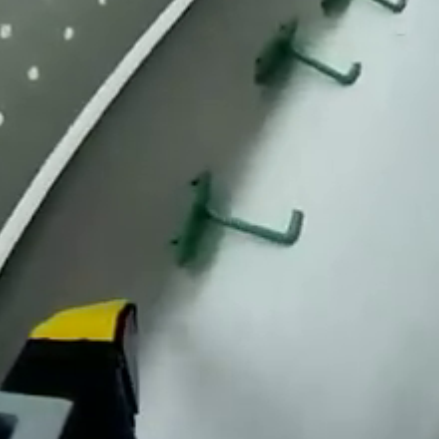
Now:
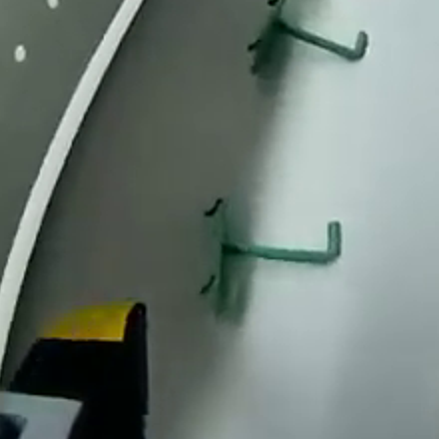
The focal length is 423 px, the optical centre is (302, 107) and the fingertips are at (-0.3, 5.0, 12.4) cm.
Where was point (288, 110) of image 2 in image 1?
[282, 117]
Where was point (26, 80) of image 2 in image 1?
[36, 97]
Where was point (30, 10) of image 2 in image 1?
[47, 39]
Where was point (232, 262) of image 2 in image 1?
[203, 226]
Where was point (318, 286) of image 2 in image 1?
[274, 260]
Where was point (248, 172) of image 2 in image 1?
[236, 159]
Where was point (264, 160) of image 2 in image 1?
[251, 152]
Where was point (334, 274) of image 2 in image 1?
[293, 254]
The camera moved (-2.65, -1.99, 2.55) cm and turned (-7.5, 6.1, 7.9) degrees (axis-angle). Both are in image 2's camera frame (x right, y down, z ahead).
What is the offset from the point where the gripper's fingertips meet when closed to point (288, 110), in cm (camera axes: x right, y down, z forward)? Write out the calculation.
Same point in image 1: (282, 117)
Lens distortion: small
Without the rotation = (282, 117) rotated by (7.5, -6.1, -7.9) degrees = (234, 67)
Shift in x = 234 - 288 = -54 px
Pixels from centre = 234 - 302 = -68 px
Depth = (focal length · move right - pixels from centre · move ahead) / shift = (423 · (-2.65) - (-68) · 2.55) / (-54) = (-1120.95 - (-173.4)) / (-54) = -947.55 / (-54) = 17.5 cm
Right of the camera = (x - centre x) · depth / focal length = (288 - 302) · 17.5 / 423 = -0.6 cm
Down from the camera = (y - centre y) · depth / focal length = (110 - 107) · 17.5 / 423 = 0.1 cm
From the fingertips = (right, down, depth) - fingertips = (-0.6, 0.1, 17.5) - (-0.3, 5.0, 12.4) = (-0.3, -4.9, 5.1) cm
Would the fingertips close on that exact spot? no
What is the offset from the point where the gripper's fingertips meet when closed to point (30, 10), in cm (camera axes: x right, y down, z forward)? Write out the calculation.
Same point in image 1: (47, 39)
Lens distortion: too large to triangulate
Depth by eye ≈ 13.1 cm
Right of the camera ≈ -10.1 cm
Down from the camera ≈ -3.6 cm
From the fingertips = (right, down, depth) - fingertips = (-10.1, -3.6, 13.1) - (-0.3, 5.0, 12.4) = (-9.8, -8.6, 0.7) cm
Would the fingertips close on that exact spot? no
